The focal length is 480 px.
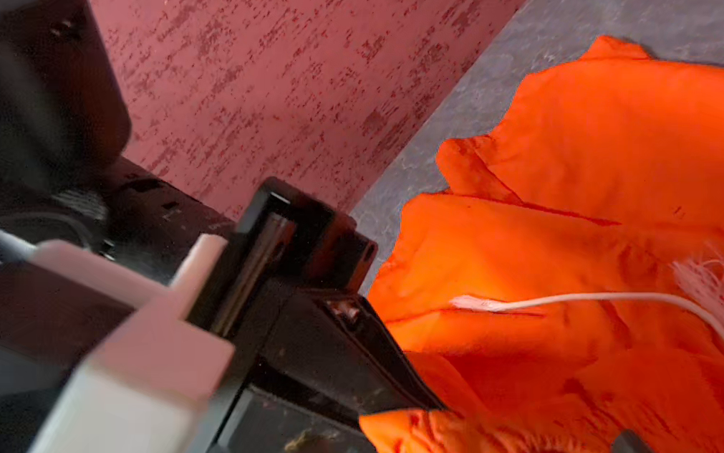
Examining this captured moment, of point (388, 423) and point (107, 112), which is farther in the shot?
point (107, 112)

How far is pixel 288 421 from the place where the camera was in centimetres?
16.2

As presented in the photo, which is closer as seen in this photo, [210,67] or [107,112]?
[107,112]

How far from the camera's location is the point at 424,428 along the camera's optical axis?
0.14 meters

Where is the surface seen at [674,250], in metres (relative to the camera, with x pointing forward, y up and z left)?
(0.285, -0.016, -0.205)

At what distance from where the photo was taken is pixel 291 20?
2.186 ft

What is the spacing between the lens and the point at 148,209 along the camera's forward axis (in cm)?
20.0

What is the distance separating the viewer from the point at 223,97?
0.69 m

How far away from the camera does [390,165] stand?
710mm

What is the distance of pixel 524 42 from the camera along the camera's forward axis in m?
0.60

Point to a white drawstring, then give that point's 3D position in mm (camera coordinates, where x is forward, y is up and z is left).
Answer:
[602, 297], at (309, -46, -165)

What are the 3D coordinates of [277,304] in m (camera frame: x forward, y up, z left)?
(0.162, -0.022, 0.024)

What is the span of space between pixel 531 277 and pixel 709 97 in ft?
0.58

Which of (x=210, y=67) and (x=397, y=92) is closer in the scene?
(x=210, y=67)

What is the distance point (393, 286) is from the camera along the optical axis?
50.5cm

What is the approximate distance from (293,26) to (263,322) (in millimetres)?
584

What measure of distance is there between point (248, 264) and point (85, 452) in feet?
0.27

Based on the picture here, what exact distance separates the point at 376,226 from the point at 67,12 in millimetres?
499
